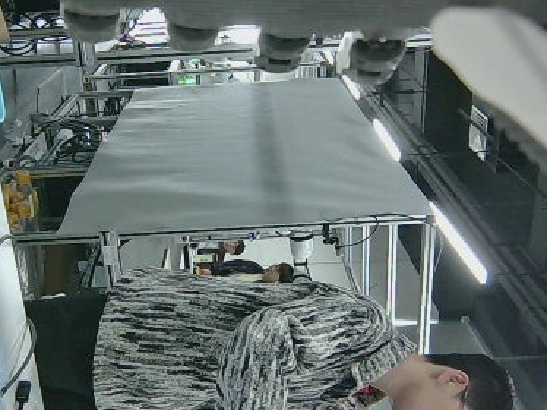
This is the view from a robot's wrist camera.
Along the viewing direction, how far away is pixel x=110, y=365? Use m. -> 1.61 meters
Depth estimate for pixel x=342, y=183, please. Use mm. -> 2874 millimeters
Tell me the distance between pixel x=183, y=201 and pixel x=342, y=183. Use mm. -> 673 millimeters
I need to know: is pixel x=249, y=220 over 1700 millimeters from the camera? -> Yep
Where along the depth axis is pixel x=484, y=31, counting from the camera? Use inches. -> 7 inches
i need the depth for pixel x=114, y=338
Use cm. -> 163 centimeters
